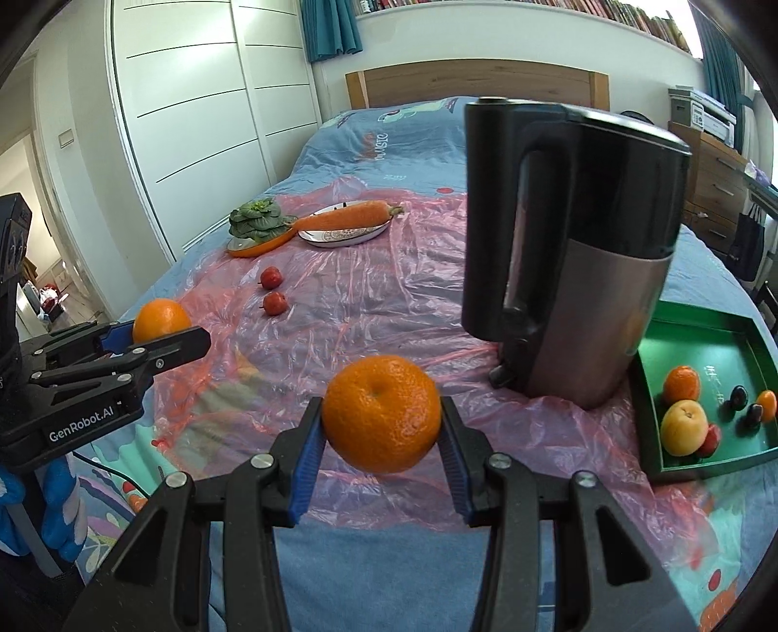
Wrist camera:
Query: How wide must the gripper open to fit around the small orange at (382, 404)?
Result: 0.042 metres.
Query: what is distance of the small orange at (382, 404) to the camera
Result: 0.095 metres.
